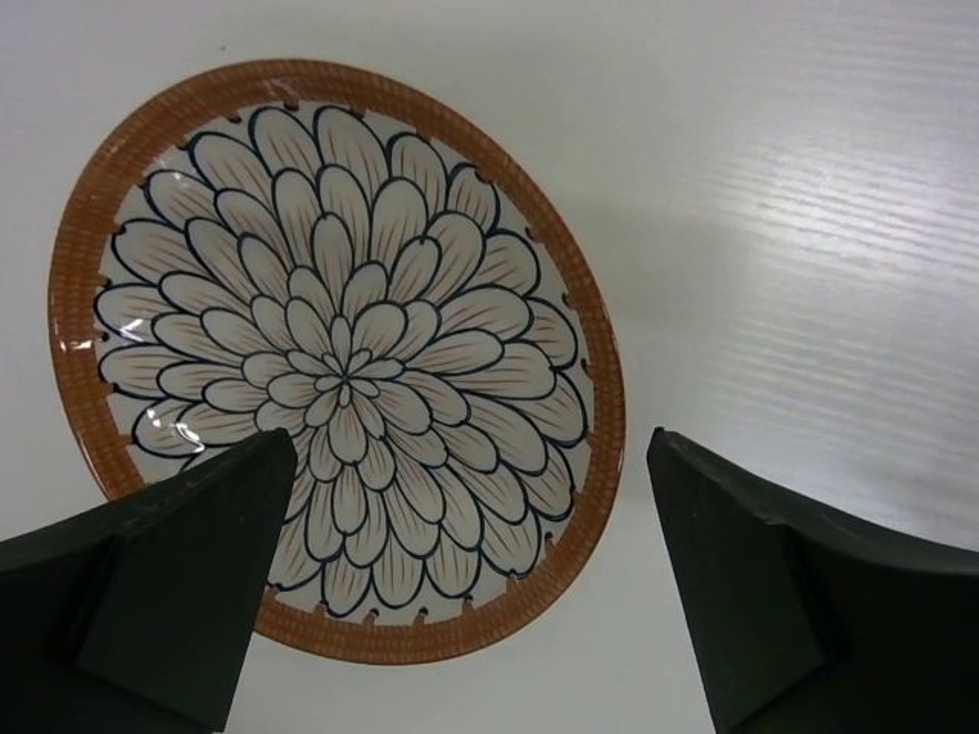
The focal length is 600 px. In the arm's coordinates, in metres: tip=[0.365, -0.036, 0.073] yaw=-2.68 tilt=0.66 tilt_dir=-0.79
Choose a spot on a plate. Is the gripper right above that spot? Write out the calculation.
Plate: pixel (297, 248)
Where the gripper would land: (512, 383)
Error right in the picture: about -0.077 m
Error up in the picture: about 0.044 m
Picture right, in the arm's axes = (cos(yaw), sin(yaw)) = (cos(-2.68), sin(-2.68)) = (-0.895, -0.445)
Picture up, in the arm's axes = (-sin(yaw), cos(yaw)) = (0.445, -0.895)
Move = error right * picture right + error up * picture up = -0.077 * (-0.895, -0.445) + 0.044 * (0.445, -0.895) = (0.088, -0.005) m
Target = tip + move = (0.365, -0.036) + (0.088, -0.005) = (0.453, -0.041) m
Length of the move = sqrt(0.088^2 + (-0.005)^2) = 0.088 m
Lined up (within 0.02 m)? 0.088 >= 0.02, so no
